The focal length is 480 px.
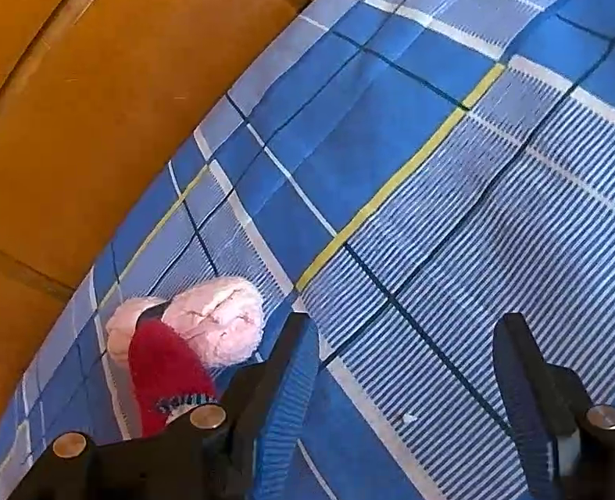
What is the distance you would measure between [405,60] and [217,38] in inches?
7.98

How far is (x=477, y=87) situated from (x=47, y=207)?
39.8 cm

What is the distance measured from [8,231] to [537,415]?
1.581ft

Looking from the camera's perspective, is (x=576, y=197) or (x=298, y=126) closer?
(x=576, y=197)

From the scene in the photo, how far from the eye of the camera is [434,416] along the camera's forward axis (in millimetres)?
185

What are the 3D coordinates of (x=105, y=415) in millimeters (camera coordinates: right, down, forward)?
(-162, 130, 338)

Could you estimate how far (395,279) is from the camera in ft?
0.731

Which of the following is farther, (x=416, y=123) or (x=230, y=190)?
(x=230, y=190)

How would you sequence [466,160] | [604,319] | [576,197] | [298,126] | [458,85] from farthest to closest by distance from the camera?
[298,126]
[458,85]
[466,160]
[576,197]
[604,319]

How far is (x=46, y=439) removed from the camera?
0.392m

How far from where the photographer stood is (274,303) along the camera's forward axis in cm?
26.9

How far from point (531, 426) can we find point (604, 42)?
0.209 metres

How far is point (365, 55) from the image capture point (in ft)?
0.996

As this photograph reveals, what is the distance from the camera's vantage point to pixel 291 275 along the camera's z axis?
10.55 inches

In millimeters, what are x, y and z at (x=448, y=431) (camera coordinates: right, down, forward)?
(54, 75, 179)

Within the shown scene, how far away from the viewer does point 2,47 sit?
0.319 metres

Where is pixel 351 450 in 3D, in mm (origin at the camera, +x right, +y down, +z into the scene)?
(16, 90, 204)

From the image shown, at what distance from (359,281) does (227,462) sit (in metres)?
0.165

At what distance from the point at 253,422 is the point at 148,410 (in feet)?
0.569

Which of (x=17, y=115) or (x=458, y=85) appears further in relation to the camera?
(x=17, y=115)

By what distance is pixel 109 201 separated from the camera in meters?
0.449

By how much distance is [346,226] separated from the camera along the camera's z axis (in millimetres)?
255

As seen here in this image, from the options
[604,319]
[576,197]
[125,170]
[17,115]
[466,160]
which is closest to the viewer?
[604,319]
